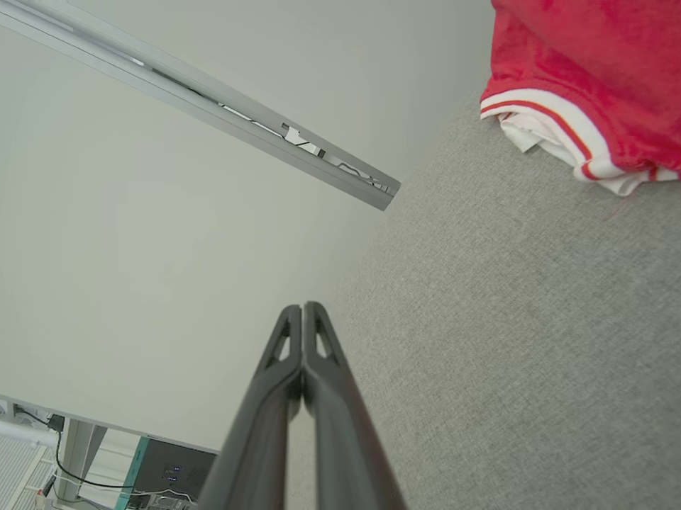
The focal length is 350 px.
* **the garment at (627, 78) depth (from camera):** 16.6 cm
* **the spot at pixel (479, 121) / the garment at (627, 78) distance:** 16.1 cm
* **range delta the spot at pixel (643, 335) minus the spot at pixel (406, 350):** -11.4 cm
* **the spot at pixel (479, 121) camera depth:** 32.3 cm
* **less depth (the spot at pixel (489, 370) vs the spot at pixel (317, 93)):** the spot at pixel (489, 370)
